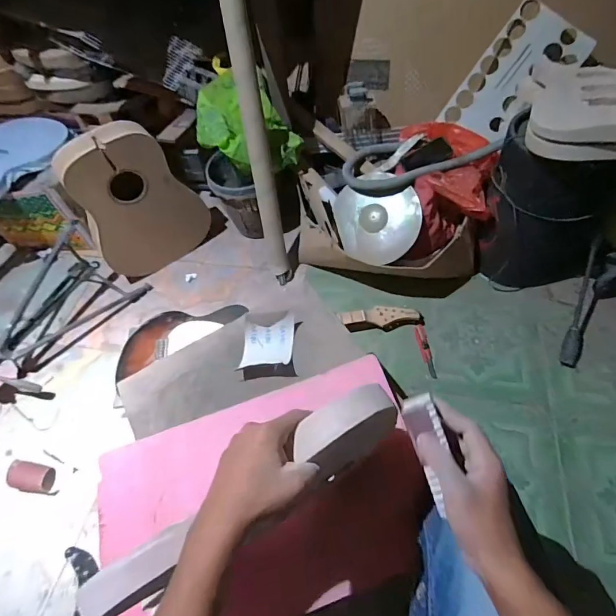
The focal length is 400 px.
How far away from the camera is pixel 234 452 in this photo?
400mm

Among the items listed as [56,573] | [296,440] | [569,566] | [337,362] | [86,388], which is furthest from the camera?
[86,388]

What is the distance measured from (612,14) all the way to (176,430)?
5.506ft

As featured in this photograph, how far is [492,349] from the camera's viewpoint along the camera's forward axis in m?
1.207

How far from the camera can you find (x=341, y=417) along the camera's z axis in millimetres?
427

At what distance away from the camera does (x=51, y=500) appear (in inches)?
43.80

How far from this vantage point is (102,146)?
1.134m

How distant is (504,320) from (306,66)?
1.127 meters

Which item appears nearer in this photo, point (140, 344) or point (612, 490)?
point (612, 490)

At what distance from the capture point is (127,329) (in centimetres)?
137.3

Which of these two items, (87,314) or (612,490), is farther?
(87,314)

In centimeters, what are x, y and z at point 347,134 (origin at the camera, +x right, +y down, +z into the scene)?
(14.2, -61.3, 137.9)

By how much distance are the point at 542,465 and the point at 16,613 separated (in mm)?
1303

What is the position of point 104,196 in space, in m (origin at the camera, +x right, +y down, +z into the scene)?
(-0.603, -0.335, 1.230)

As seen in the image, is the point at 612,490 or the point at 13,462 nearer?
the point at 612,490

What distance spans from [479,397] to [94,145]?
1290 mm

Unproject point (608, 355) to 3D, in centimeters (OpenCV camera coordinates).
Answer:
(88.5, 14.0, 110.6)

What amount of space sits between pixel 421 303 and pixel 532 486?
585 millimetres

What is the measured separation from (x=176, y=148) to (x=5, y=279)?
2.634 feet

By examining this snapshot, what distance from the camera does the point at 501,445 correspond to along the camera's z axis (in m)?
1.057

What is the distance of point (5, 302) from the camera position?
151.9 centimetres

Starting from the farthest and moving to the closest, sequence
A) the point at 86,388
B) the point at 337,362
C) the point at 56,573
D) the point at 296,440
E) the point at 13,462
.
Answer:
the point at 86,388 → the point at 13,462 → the point at 56,573 → the point at 337,362 → the point at 296,440

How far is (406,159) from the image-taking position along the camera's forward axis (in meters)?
1.280
